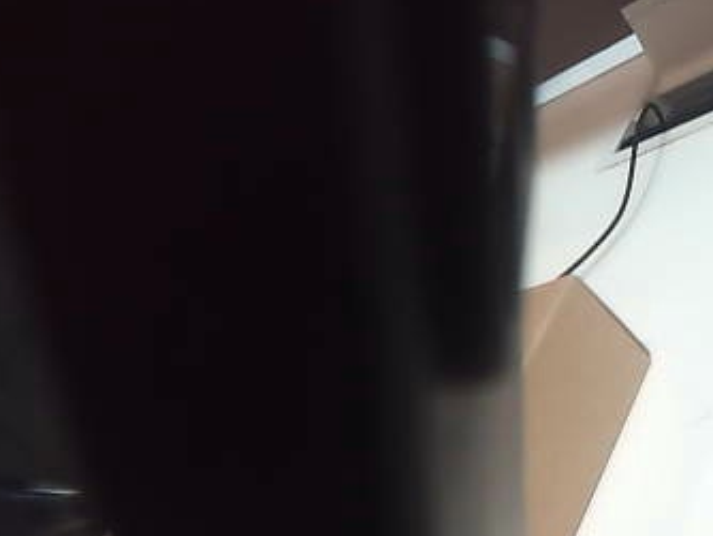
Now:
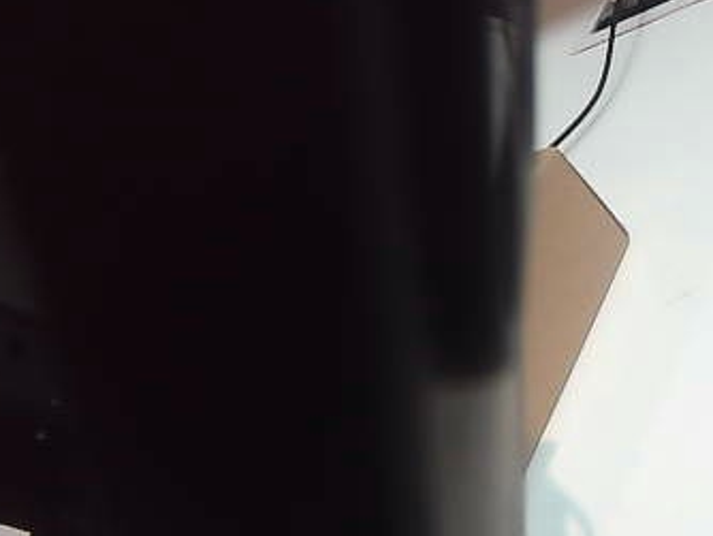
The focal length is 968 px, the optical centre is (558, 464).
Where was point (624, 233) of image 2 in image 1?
[645, 352]
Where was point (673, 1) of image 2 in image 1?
[695, 120]
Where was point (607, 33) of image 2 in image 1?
[629, 152]
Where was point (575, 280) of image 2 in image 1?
[594, 403]
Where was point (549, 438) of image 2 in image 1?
out of view
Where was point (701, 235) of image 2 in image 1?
out of view
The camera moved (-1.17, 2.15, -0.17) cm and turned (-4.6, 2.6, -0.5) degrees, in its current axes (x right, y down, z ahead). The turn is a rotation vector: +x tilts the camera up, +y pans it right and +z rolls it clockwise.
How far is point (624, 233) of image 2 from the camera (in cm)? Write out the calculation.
Match in image 1: (645, 352)
Lens distortion: small
Corrected for the turn = (645, 352) rotated by (4.6, -2.6, 0.5) degrees = (603, 273)
Shift in y = 273 - 233 = 40 px
Pixels from centre = 273 - 464 = -191 px
Depth = (focal length * move down - pixels from centre * move ahead) / shift = (968 * 2.15 - (-191) * (-0.17)) / 40 = (2081.2 - 32.47) / 40 = 2048.73 / 40 = 51.2 cm
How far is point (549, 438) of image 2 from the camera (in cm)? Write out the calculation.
Match in image 1: out of view, so can't triangulate
Estimated depth ≈ 45.2 cm
